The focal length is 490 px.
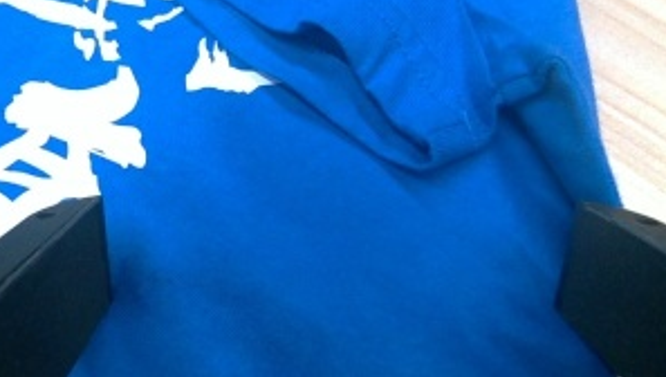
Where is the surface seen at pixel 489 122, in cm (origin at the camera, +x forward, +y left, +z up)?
(10.0, -3.1, 1.3)

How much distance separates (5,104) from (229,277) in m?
0.06

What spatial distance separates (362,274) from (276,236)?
0.02 metres

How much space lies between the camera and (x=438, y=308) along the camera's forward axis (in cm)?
9.0

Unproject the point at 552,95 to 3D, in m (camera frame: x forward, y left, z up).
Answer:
(0.099, -0.042, 0.018)

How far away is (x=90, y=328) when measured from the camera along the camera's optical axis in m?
0.08

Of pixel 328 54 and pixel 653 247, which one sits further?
pixel 328 54

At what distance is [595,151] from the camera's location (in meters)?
0.10

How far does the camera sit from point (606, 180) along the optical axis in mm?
94

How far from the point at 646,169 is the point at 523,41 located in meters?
0.04

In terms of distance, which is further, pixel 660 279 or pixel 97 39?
pixel 97 39

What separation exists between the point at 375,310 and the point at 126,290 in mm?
46

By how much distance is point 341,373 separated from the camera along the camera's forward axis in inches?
3.40

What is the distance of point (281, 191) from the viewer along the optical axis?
0.314 feet

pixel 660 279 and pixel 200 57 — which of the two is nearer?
pixel 660 279

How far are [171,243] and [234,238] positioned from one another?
0.039 feet

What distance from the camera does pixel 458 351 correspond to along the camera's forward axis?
88 millimetres

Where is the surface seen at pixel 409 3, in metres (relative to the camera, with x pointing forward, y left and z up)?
(0.111, -0.017, 0.042)

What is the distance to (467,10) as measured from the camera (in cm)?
11.2

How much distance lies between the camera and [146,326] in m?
0.09

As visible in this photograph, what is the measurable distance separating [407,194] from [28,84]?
0.09 metres
